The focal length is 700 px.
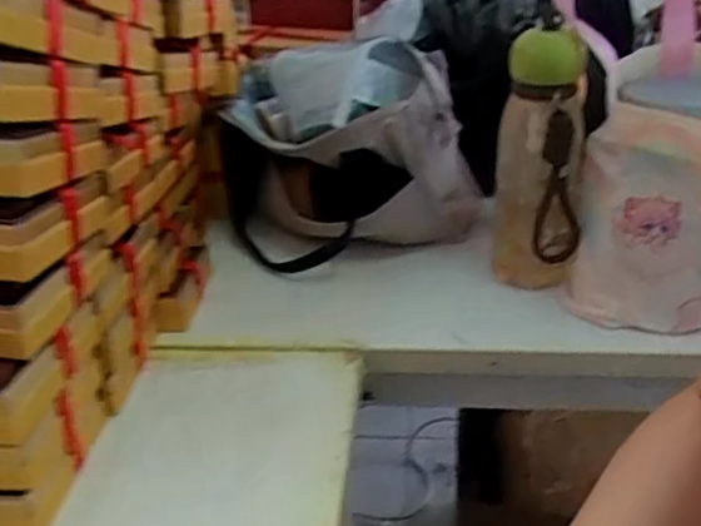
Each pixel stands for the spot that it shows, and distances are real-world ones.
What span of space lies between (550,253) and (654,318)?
0.108 meters

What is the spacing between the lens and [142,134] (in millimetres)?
551

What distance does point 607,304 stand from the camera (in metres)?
0.581

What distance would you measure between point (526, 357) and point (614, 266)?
0.102 meters

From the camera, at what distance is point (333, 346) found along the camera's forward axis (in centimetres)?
58.0

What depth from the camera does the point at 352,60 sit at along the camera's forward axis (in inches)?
28.85

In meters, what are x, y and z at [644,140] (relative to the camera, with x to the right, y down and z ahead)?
(0.219, -0.091, 0.524)

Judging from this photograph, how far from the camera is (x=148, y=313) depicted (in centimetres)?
59.6

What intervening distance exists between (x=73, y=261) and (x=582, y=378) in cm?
40.6

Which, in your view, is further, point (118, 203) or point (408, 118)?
point (408, 118)

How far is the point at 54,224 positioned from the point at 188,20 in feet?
1.074

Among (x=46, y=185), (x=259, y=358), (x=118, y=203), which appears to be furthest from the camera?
(x=259, y=358)

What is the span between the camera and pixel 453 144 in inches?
28.03

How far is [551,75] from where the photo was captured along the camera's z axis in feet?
1.892

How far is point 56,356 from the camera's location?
0.428 meters

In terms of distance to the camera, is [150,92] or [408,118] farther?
[408,118]

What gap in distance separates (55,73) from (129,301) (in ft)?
0.577

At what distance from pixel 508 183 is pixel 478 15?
0.214 metres

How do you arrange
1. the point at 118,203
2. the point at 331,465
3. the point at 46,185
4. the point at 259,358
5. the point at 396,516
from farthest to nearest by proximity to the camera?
the point at 396,516, the point at 259,358, the point at 118,203, the point at 331,465, the point at 46,185

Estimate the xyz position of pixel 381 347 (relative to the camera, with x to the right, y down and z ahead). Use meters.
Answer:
(0.025, 0.070, 0.582)

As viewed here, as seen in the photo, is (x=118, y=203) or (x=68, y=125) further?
(x=118, y=203)

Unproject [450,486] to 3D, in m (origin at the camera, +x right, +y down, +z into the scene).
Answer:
(0.200, 0.449, 1.415)

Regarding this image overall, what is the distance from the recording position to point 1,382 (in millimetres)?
392
